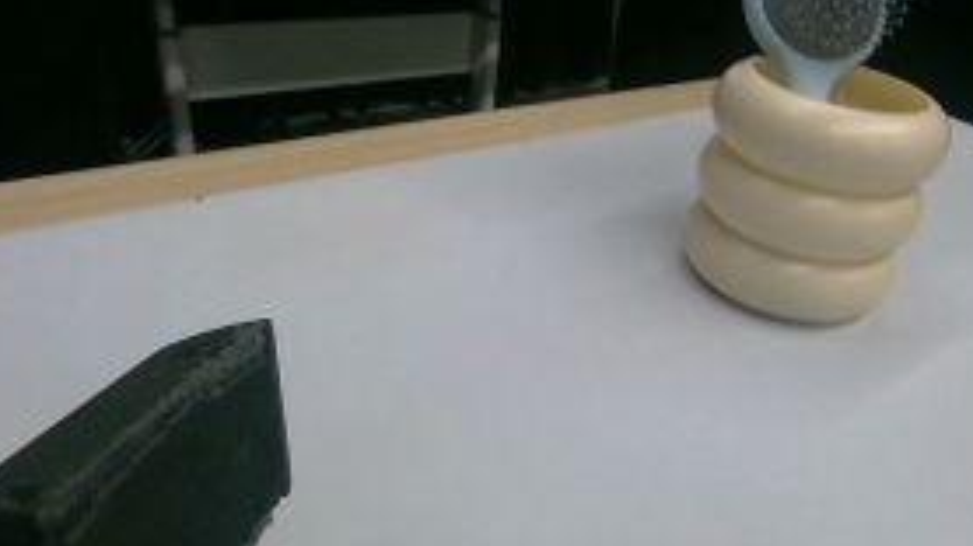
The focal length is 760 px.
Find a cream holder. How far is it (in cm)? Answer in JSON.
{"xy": [806, 211], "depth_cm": 31.7}
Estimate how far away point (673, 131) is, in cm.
53.5
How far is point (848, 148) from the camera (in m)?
0.300
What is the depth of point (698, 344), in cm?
32.9
